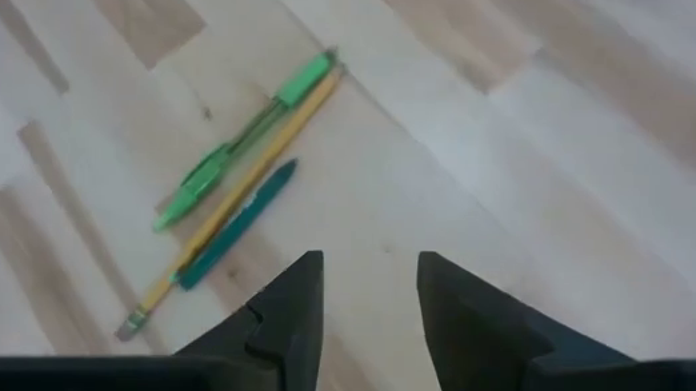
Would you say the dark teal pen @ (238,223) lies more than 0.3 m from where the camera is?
no
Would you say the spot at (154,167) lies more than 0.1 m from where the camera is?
yes
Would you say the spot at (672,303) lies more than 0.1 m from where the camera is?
yes
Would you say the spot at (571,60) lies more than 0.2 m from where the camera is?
yes
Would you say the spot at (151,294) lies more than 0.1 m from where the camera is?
yes
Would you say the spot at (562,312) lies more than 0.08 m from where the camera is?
yes
